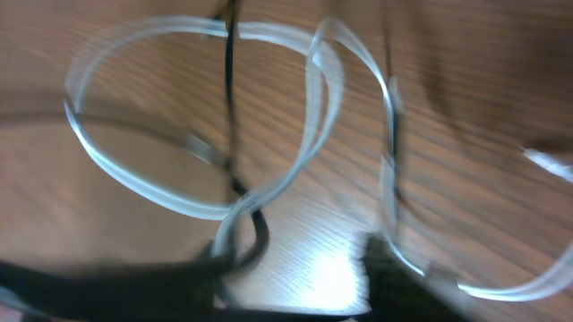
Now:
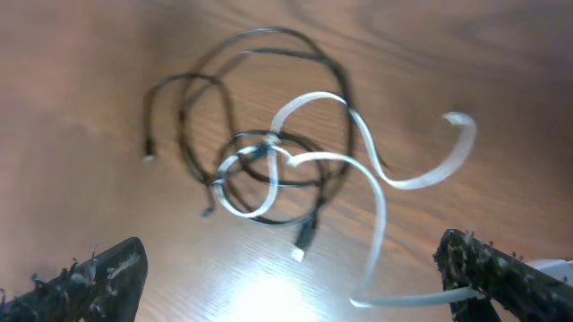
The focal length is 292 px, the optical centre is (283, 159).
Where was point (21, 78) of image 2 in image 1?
[73, 45]
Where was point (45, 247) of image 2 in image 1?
[108, 233]
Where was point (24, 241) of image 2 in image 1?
[91, 224]
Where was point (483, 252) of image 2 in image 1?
on the gripper
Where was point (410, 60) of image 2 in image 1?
out of view
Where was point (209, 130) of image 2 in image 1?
[274, 103]
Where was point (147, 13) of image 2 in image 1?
out of view
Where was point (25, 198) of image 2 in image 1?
[88, 179]
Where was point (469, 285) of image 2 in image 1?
on the gripper
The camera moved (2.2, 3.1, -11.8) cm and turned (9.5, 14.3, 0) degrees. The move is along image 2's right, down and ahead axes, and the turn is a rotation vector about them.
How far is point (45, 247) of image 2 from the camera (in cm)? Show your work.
Same point in image 1: (108, 233)
Lens distortion: small
Corrected for the turn = (108, 233) rotated by (-9.5, -14.3, 0) degrees = (-30, 312)
Shift in x = -30 - 45 = -75 px
Pixels from centre = -30 - 283 = -313 px
Depth = (focal length · move right - pixels from centre · move ahead) / shift = (292 · 2.2 - (-313) · (-11.8)) / (-75) = (642.4 - 3693.4) / (-75) = -3051 / (-75) = 40.7 cm
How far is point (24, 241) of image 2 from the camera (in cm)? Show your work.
Same point in image 1: (91, 224)
Lens distortion: small
Corrected for the turn = (91, 224) rotated by (-9.5, -14.3, 0) degrees = (-56, 301)
Shift in x = -56 - 24 = -80 px
Pixels from centre = -56 - 283 = -339 px
Depth = (focal length · move right - pixels from centre · move ahead) / shift = (292 · 2.2 - (-339) · (-11.8)) / (-80) = (642.4 - 4000.2) / (-80) = -3357.8 / (-80) = 42.0 cm
